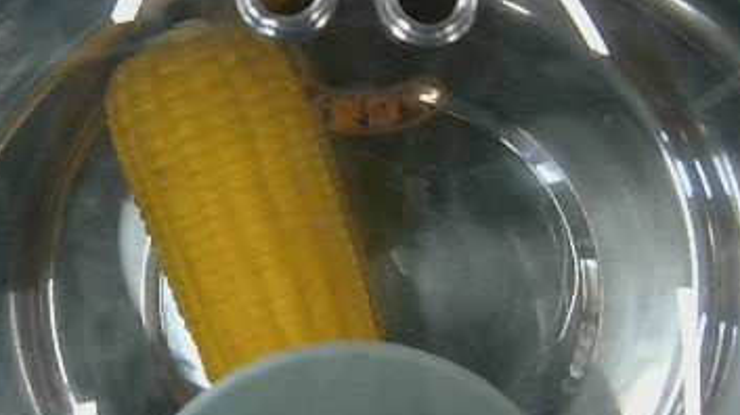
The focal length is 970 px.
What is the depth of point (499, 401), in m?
0.16
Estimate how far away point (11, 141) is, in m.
0.21
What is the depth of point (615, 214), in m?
0.26
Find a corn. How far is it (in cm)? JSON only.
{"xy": [250, 206], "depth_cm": 23.2}
